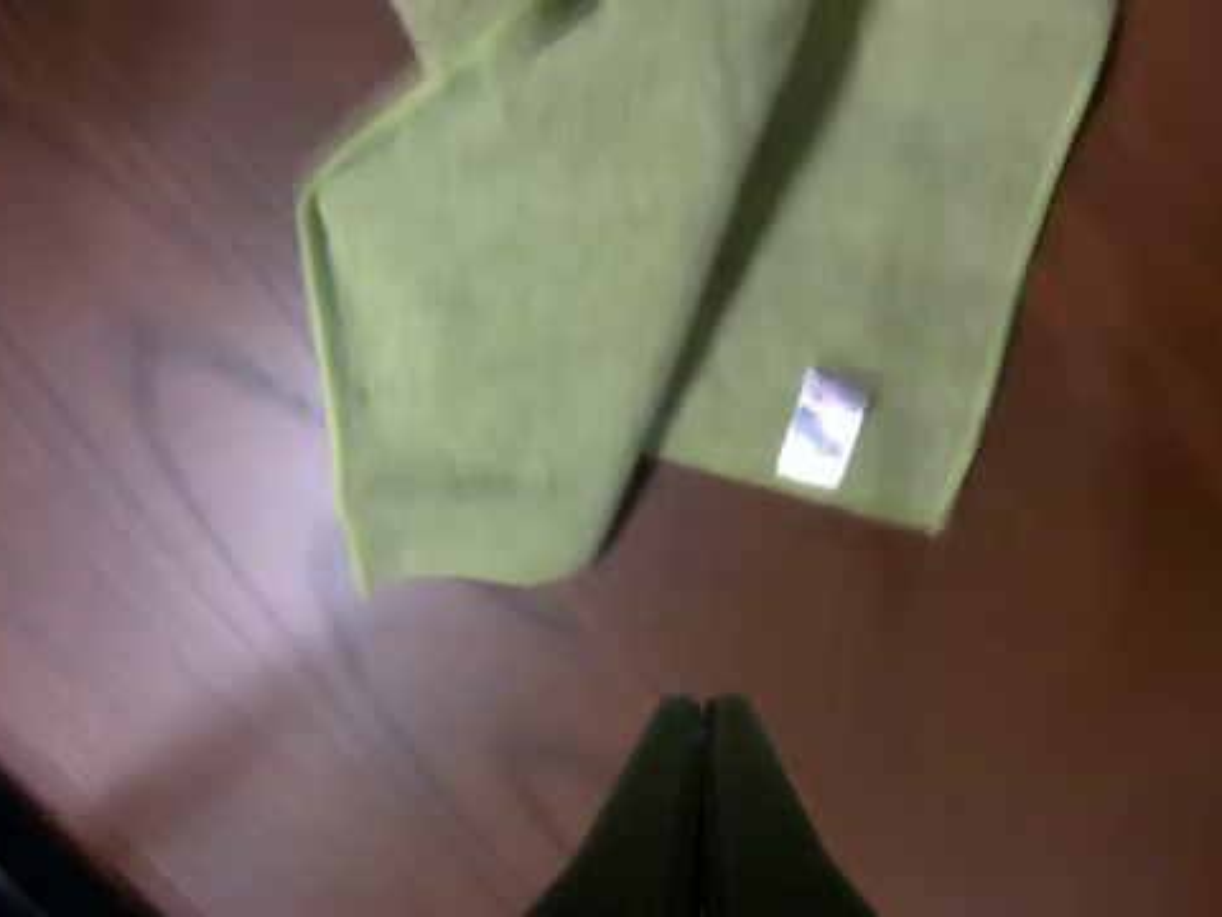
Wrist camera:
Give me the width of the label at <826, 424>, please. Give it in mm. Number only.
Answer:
21
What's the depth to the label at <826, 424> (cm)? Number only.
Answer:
26.5
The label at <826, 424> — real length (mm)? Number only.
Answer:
37
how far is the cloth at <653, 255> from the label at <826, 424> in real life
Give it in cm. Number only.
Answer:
7.7
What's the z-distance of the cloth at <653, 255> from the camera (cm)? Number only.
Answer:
26.1
